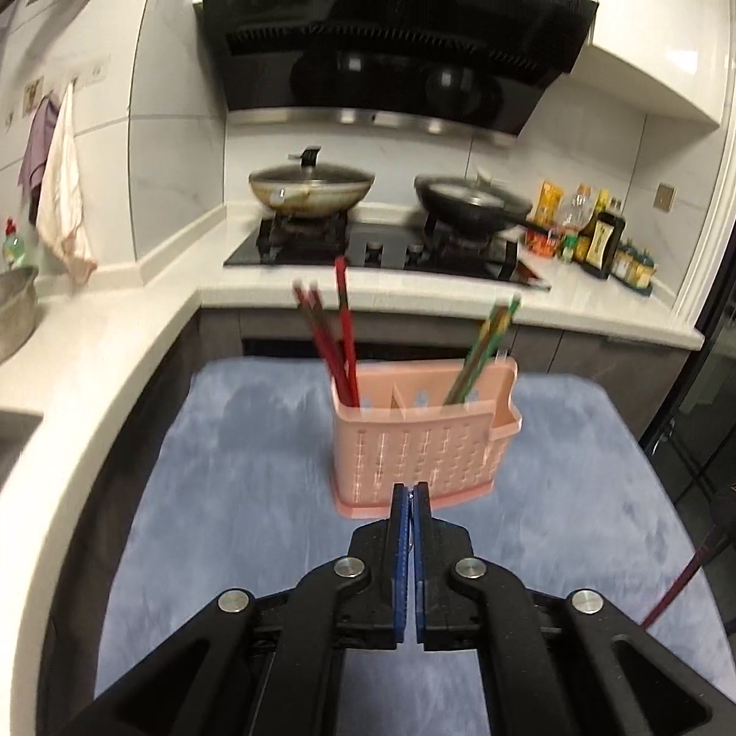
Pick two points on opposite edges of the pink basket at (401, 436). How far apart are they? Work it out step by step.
Real size ≈ 12.8 cm
Edge pixels: (423, 362), (429, 488)
Apparent size = sqrt((429 - 423)^2 + (488 - 362)^2) = 126 px
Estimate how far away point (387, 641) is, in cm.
6.9
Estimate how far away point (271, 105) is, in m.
0.783
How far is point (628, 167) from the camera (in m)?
1.062
